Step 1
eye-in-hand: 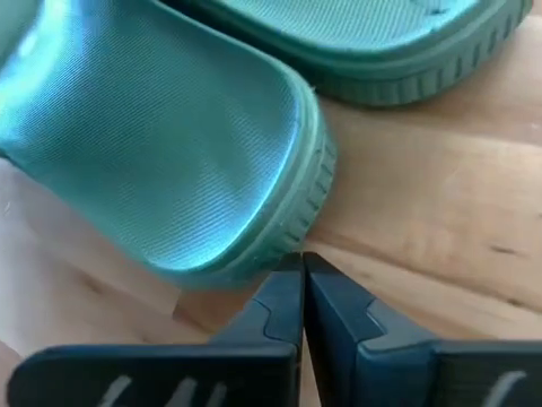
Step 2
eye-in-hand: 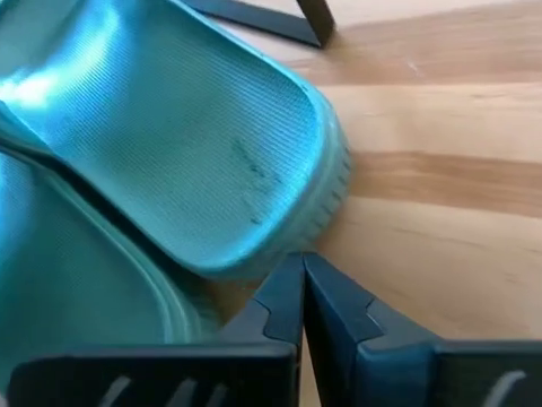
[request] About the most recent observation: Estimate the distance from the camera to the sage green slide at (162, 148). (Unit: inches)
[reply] approx. 5.8 inches
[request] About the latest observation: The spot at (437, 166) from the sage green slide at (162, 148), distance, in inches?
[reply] approx. 4.1 inches
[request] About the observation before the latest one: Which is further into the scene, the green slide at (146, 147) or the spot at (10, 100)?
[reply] the spot at (10, 100)
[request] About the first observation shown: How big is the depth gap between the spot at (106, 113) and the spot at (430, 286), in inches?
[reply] approx. 1.3 inches
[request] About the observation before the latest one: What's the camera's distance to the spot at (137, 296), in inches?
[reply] approx. 5.7 inches
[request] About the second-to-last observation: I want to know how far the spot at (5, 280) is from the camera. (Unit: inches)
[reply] approx. 7.0 inches
